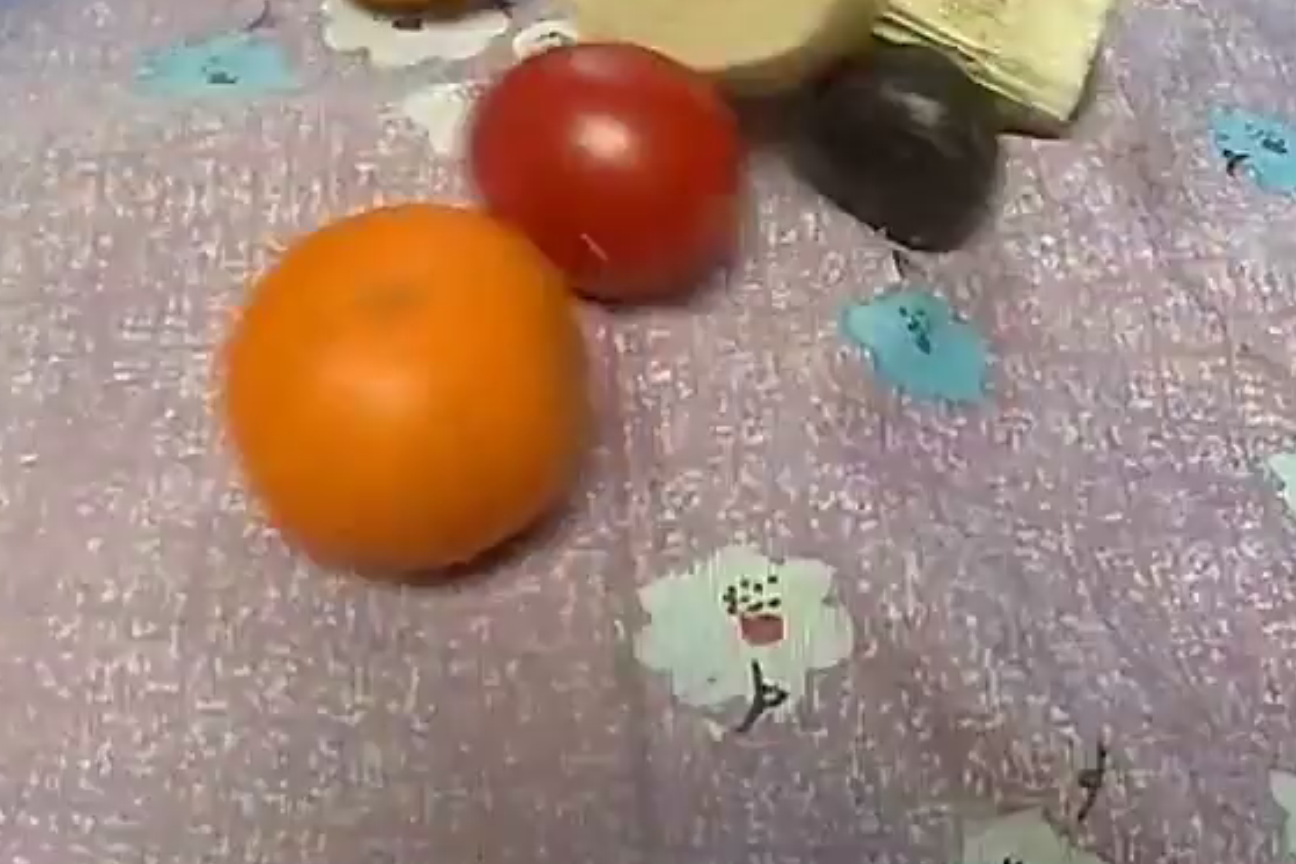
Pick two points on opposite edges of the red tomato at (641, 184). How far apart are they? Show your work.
Real span ≈ 3.2 cm
Opposite edges: (512, 67), (725, 260)
Span in pixels = √((725 - 512)² + (260 - 67)²) = 287 px
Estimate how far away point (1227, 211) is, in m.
0.17
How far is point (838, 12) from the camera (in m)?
0.16
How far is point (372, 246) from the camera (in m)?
0.13
